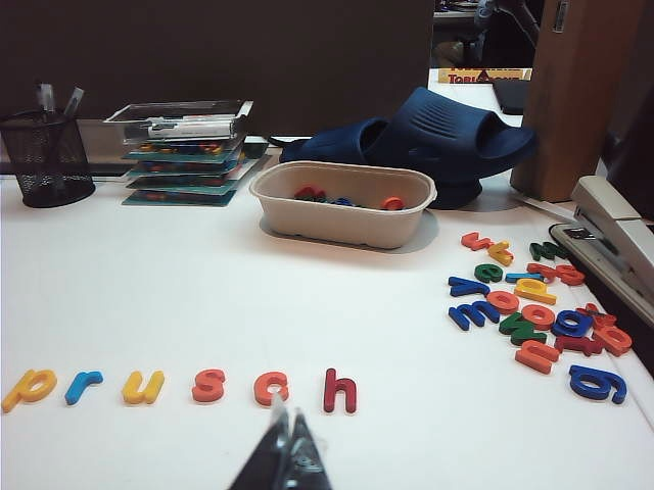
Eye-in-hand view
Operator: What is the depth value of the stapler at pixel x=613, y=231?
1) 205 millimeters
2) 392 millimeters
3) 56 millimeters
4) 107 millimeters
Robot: 2) 392 millimeters
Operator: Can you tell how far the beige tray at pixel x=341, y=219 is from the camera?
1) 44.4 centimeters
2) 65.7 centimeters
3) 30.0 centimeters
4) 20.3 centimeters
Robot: 1) 44.4 centimeters
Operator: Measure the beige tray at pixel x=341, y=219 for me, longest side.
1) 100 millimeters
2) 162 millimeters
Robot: 2) 162 millimeters
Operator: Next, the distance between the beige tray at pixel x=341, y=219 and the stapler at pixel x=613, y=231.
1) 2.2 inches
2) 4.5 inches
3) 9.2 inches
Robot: 3) 9.2 inches
